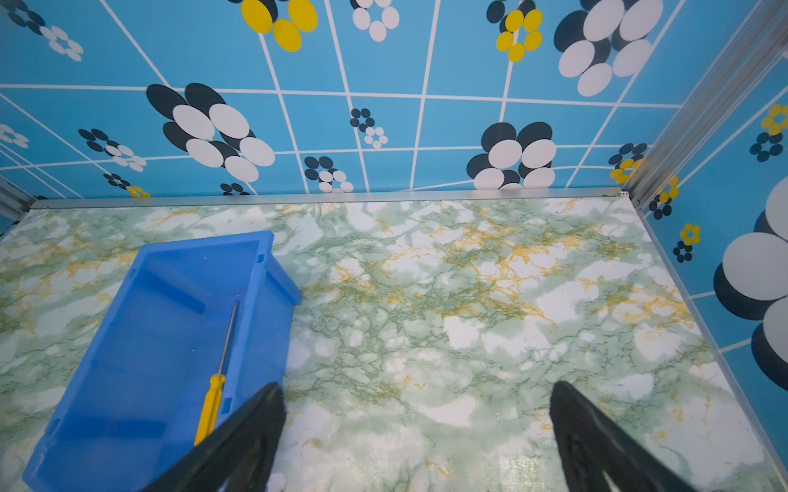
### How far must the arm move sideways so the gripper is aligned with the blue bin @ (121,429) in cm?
left: 27.7 cm

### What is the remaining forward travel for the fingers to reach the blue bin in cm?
10.2 cm

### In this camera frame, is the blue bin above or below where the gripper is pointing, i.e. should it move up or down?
down

